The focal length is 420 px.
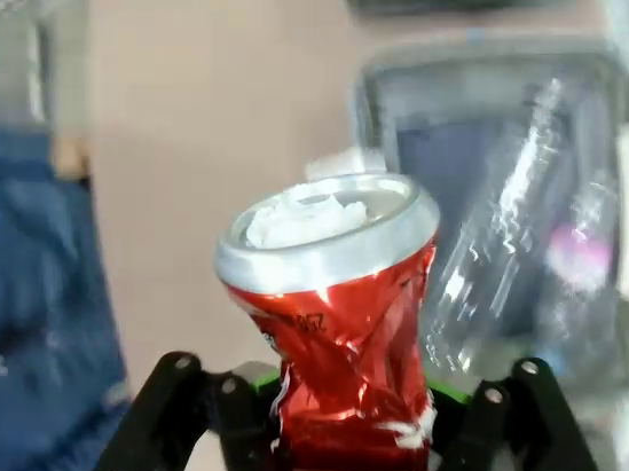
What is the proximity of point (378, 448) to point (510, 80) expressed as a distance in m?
0.326

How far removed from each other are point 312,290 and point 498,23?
36.3 centimetres

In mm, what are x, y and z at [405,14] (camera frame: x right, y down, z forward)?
(86, -211, 352)

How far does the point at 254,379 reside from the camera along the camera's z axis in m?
0.113

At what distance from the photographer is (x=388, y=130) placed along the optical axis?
0.367 m

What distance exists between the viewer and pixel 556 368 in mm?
339

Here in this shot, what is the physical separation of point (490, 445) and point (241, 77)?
1.327ft

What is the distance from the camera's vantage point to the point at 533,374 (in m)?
0.103

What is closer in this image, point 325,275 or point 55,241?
point 325,275

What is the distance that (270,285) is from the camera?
84 millimetres

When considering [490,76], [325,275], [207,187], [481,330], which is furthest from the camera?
[207,187]

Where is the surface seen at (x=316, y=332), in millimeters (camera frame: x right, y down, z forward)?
(0, 21, 86)

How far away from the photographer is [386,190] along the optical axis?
109 mm

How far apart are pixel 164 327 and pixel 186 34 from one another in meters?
0.343

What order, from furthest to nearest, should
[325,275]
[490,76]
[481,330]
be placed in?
[481,330] → [490,76] → [325,275]

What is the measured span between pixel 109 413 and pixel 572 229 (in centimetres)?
64.1

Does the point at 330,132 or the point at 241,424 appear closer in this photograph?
the point at 241,424

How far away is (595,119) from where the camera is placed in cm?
29.6

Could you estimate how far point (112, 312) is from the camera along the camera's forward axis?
1.633ft

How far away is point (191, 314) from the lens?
0.457 m

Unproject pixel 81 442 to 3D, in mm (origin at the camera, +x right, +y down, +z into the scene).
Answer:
(-343, 305, 491)

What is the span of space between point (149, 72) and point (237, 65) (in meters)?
0.119

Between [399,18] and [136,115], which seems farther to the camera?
[136,115]
